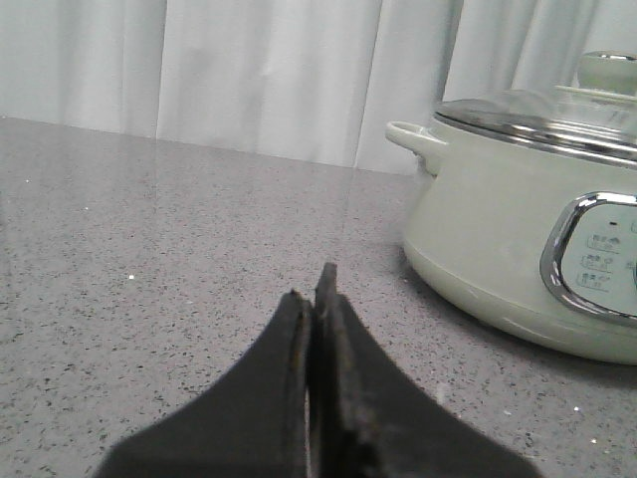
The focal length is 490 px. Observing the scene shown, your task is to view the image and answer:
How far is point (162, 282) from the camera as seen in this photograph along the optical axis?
343mm

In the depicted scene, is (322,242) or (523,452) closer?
(523,452)

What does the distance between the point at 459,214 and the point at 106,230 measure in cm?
28.8

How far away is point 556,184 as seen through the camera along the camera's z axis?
0.28 metres

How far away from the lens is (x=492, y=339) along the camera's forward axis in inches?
13.08

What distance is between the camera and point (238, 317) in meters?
0.31

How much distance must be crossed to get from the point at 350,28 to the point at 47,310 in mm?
571

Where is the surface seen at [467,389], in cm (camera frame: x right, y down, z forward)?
(8.3, 9.7, 27.4)

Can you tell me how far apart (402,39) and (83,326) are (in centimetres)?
59.7

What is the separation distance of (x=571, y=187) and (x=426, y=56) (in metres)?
0.50

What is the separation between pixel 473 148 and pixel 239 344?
19.2 centimetres

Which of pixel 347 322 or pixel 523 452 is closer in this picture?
pixel 347 322

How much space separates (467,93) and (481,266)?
489 mm

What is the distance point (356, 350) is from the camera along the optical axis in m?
0.09

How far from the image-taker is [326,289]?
0.12 m

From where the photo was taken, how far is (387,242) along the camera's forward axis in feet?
1.58

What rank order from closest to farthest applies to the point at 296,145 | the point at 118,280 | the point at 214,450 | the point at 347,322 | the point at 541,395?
the point at 214,450, the point at 347,322, the point at 541,395, the point at 118,280, the point at 296,145

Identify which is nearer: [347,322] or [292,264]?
[347,322]

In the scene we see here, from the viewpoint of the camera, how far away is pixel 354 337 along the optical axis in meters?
0.10

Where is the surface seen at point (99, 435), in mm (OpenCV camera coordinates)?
(-94, 93, 210)

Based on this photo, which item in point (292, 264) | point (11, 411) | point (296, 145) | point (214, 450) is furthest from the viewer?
point (296, 145)

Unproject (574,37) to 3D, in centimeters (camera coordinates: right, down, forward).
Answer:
(37.8, -26.6, 72.9)

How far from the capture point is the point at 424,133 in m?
0.38
